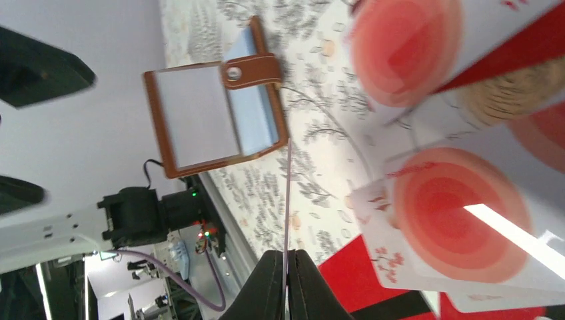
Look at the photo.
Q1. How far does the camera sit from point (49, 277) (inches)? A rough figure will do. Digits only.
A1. 34

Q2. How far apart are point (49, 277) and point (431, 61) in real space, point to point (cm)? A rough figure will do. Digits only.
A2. 116

